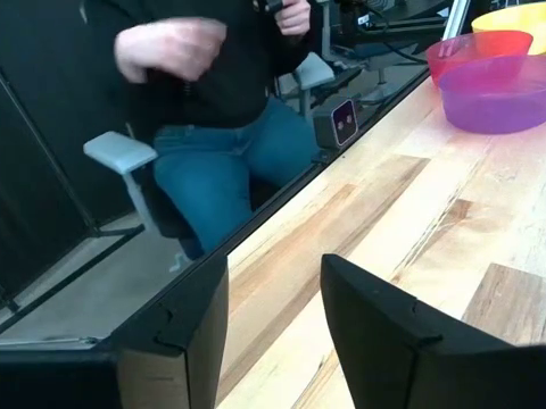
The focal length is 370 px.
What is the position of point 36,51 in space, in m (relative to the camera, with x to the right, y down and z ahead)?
(-0.979, -0.635, 1.452)

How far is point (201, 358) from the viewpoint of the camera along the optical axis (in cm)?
6.7

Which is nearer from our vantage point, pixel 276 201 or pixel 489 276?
pixel 489 276

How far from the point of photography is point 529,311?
0.234 m

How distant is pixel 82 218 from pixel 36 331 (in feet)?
1.885

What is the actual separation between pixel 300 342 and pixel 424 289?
0.094 metres

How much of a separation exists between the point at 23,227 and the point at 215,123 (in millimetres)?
1512

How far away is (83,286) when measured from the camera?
164.4 centimetres

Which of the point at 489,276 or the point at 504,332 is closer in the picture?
the point at 504,332

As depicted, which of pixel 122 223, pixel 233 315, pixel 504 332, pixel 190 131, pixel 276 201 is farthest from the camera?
pixel 122 223

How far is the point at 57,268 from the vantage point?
182.0 centimetres

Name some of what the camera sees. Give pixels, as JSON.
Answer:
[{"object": "person", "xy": [214, 78]}]

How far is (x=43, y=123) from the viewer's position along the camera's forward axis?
5.079 ft

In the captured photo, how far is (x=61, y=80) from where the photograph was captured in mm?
1537

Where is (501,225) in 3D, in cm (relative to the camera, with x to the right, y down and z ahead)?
(17.4, 1.6, 29.7)

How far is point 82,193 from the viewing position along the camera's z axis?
174.7 centimetres

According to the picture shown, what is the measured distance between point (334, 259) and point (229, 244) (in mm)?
257

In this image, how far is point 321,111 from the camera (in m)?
0.419
